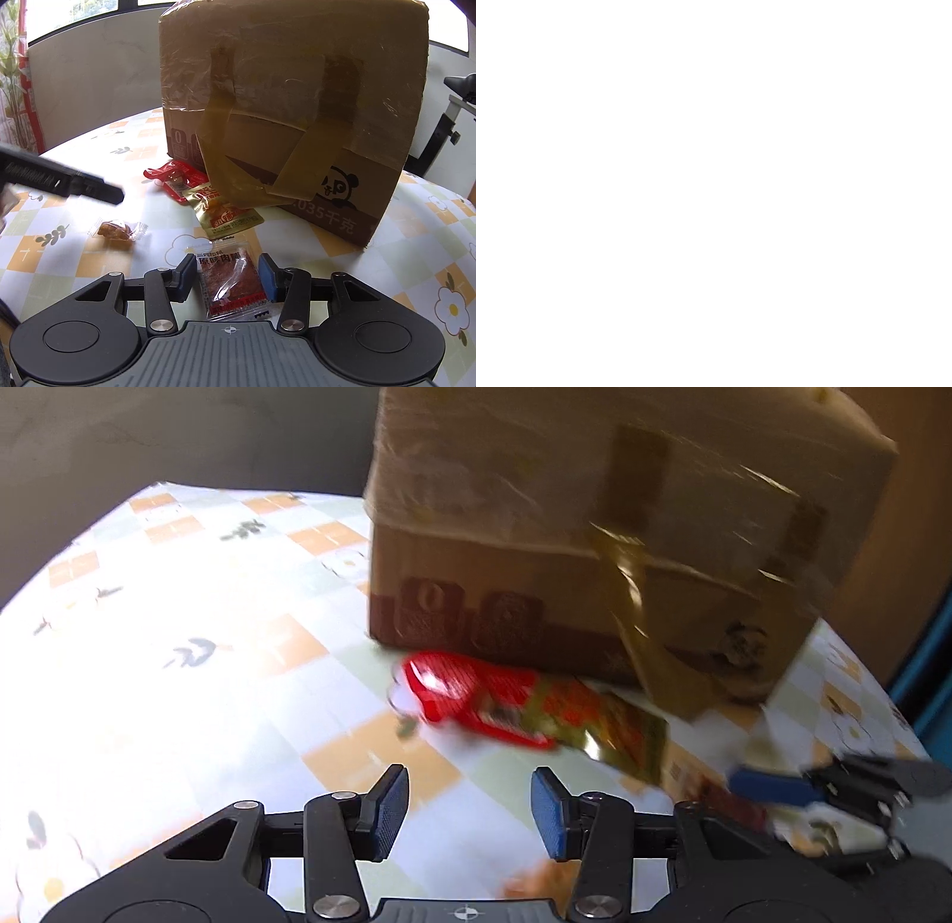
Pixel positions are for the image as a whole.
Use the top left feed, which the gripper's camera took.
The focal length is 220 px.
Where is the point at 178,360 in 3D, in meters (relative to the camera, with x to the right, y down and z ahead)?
(-0.012, 0.037, 0.044)

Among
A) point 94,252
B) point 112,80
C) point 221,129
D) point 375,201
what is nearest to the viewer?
point 375,201

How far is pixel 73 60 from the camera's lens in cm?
75.1

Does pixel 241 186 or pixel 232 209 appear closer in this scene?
pixel 241 186

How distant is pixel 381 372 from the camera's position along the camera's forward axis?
0.033 metres

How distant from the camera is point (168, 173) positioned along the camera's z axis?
27.3 centimetres

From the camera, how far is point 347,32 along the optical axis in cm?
10.1

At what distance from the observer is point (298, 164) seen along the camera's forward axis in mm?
163

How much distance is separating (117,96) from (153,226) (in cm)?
108.8

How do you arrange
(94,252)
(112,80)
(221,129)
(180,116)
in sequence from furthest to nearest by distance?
(112,80), (180,116), (221,129), (94,252)

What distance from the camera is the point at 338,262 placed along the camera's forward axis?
173mm

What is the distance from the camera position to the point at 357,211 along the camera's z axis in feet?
0.557

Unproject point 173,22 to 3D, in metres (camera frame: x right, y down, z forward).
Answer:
(-0.064, -0.211, 0.184)

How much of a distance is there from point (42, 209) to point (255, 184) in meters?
0.282

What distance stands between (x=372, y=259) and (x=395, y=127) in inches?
4.68

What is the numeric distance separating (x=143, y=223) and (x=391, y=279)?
9.60 inches

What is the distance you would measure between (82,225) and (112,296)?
0.597 ft

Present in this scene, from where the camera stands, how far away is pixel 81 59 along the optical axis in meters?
0.766

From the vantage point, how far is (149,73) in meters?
0.944

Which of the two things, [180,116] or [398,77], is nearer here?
[398,77]

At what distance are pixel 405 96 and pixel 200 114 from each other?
20.1 cm

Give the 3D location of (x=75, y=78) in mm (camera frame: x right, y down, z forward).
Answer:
(-800, -677, 817)
